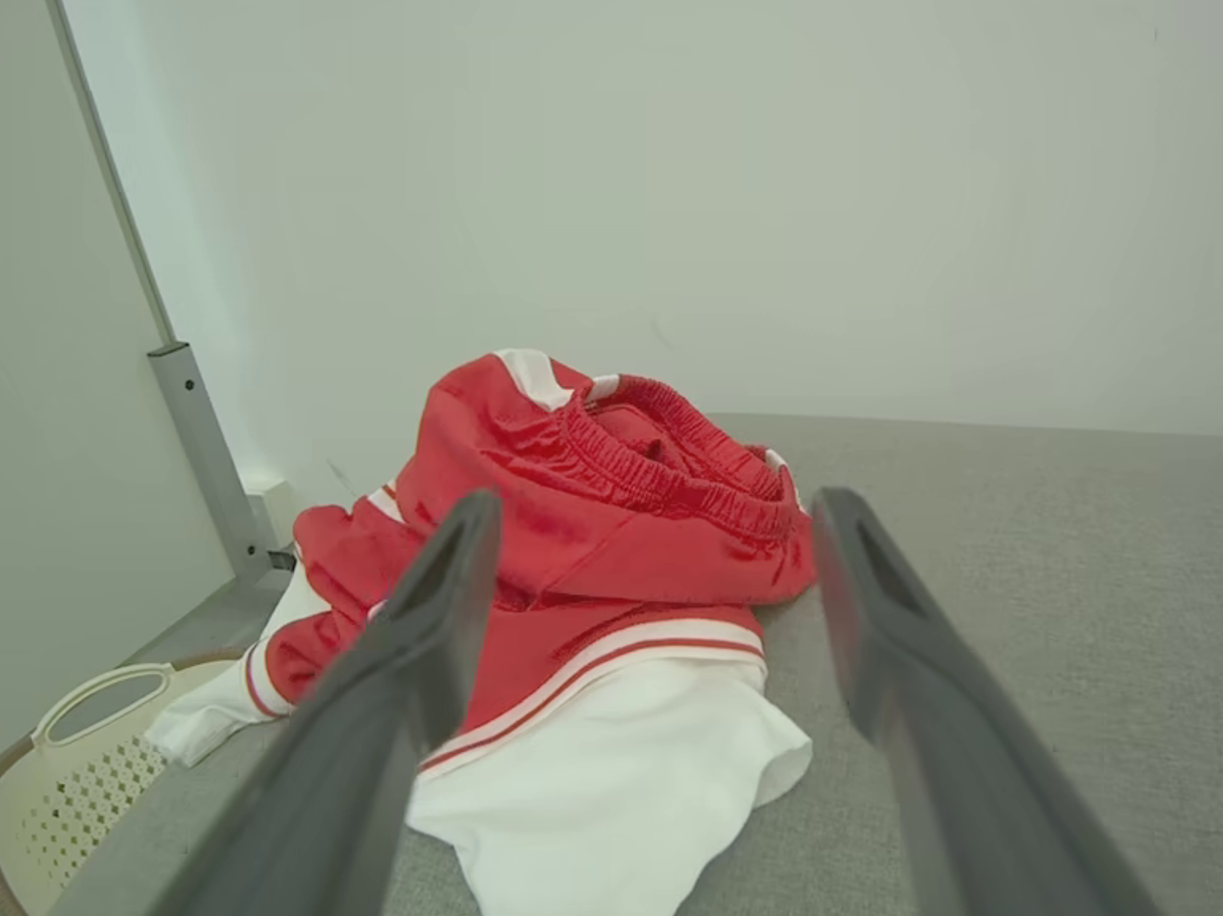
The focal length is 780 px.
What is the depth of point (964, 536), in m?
0.381
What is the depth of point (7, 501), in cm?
78.7
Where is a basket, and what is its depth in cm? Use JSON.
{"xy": [62, 783], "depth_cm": 66.7}
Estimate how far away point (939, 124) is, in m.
0.610
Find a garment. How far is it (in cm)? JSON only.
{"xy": [606, 767], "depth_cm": 26.6}
